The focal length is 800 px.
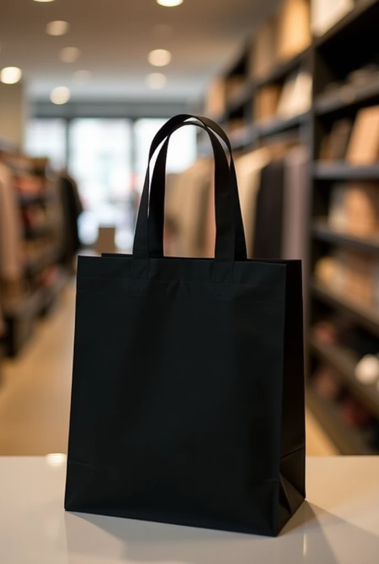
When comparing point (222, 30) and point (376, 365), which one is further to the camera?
point (376, 365)

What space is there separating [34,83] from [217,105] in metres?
1.56

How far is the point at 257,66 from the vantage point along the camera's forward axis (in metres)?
3.40

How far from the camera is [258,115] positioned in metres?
4.23

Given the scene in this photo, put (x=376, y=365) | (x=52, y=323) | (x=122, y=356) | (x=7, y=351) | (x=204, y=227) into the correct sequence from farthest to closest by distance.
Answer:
(x=52, y=323) > (x=7, y=351) > (x=204, y=227) > (x=376, y=365) > (x=122, y=356)

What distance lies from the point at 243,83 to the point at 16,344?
84.0 inches

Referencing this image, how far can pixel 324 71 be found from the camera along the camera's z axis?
3.51 meters

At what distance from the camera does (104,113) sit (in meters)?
2.20

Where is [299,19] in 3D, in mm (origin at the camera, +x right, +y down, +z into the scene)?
(475, -1131, 3422)

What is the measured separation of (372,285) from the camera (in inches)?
116

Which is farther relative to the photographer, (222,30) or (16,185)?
(16,185)

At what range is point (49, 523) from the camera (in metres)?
0.90

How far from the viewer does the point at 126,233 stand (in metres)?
2.10

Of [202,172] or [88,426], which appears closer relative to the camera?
[88,426]

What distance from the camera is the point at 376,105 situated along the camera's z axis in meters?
3.28

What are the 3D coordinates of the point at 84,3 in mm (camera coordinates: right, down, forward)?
(-188, -497, 1418)

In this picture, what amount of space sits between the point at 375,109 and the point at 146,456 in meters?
2.32

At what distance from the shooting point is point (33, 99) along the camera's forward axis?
1759 millimetres

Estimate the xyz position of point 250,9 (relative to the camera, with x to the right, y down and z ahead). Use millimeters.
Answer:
(121, -537, 1566)

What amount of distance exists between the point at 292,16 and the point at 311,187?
753mm

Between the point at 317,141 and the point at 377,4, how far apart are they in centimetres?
100

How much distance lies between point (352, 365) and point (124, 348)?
7.85 feet

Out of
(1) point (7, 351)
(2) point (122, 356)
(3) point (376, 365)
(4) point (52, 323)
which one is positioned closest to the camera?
(2) point (122, 356)
